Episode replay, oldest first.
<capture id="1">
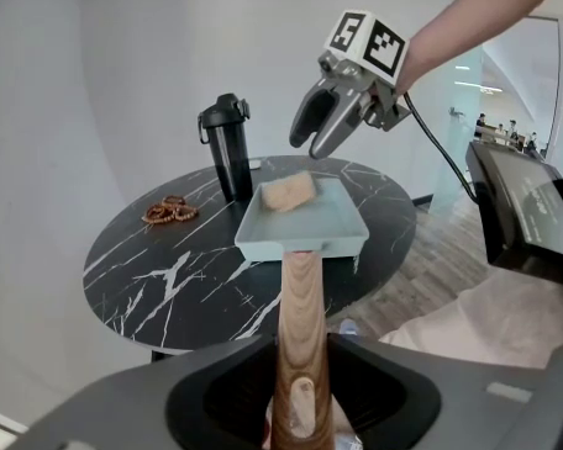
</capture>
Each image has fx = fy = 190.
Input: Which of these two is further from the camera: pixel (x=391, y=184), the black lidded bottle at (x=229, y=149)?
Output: pixel (x=391, y=184)
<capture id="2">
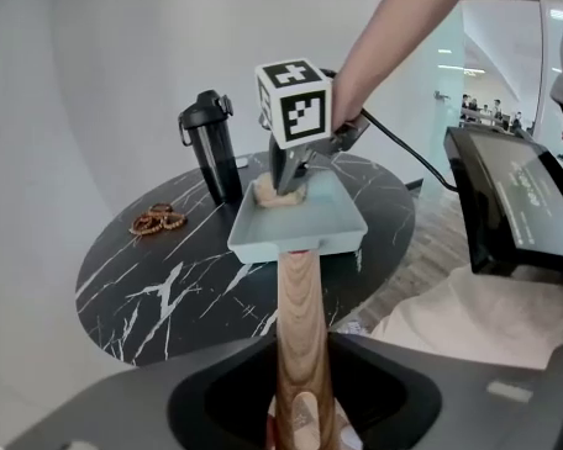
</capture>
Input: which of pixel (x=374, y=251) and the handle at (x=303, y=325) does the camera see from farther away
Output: pixel (x=374, y=251)
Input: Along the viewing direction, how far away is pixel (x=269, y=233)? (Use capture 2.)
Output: 11 inches
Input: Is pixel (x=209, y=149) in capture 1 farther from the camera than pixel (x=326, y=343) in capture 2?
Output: yes
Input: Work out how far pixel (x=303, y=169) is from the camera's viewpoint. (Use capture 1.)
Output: 23 inches
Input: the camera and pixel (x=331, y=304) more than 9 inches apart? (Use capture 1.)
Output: no
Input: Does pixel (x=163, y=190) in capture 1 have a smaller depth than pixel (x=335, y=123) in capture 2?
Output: no
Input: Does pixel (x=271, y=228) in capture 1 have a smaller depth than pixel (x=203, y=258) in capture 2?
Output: no
